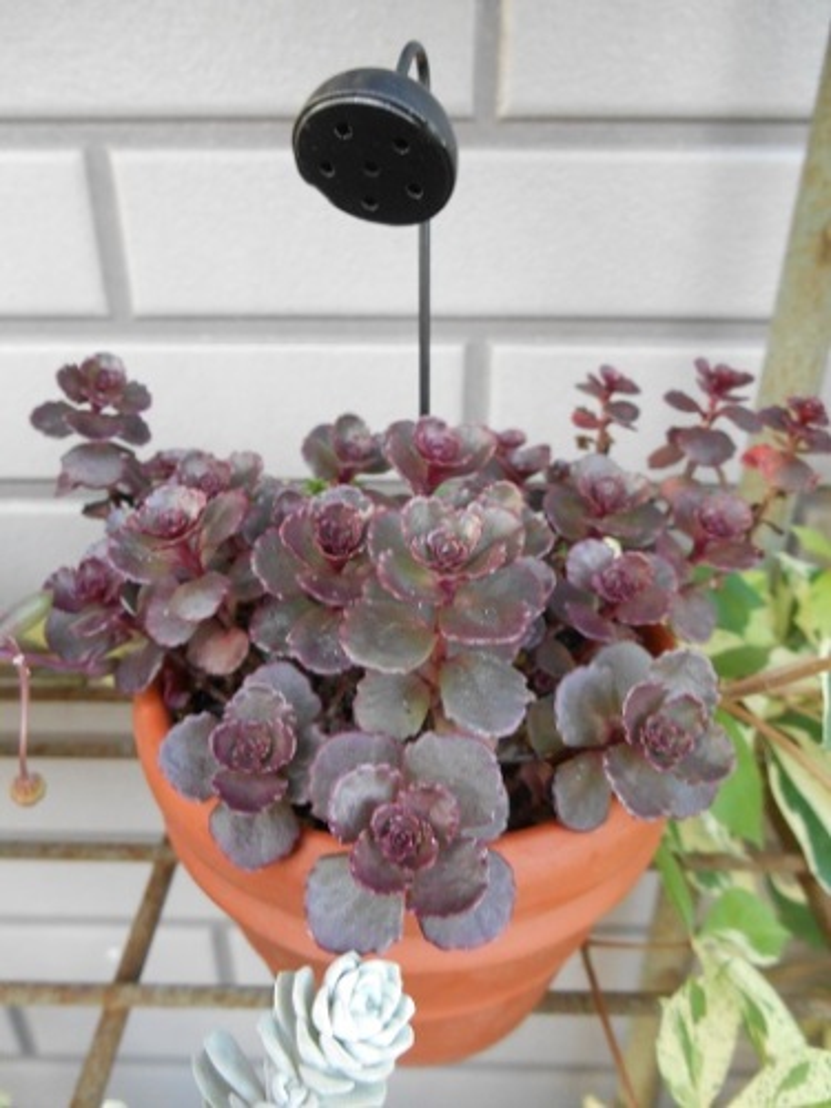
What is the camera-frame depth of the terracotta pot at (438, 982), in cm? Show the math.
Edge pixels: (132, 717), (658, 847)
Physical size across the view ≈ 17.3 cm
Size in pixels = √((658 - 132)² + (847 - 717)²) = 542 px
Focal length ≈ 830 px
Depth = focal length × physical size / size in pixels = 830 × 17.3 / 542 = 26.5 cm
